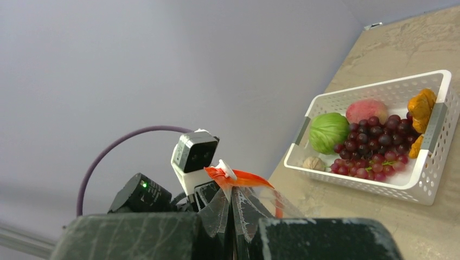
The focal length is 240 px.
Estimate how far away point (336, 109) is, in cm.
60.7
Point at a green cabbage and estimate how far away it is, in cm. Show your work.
Location: (328, 135)
Endpoints: (328, 113), (328, 154)
Size in the image = 154 - 113 = 41 px
Actual size ~ 9.3 cm
Distance = focal length * actual size / size in the image = 240 * 9.3 / 41 = 54.4 cm
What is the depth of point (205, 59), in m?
0.649
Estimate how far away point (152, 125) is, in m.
0.640
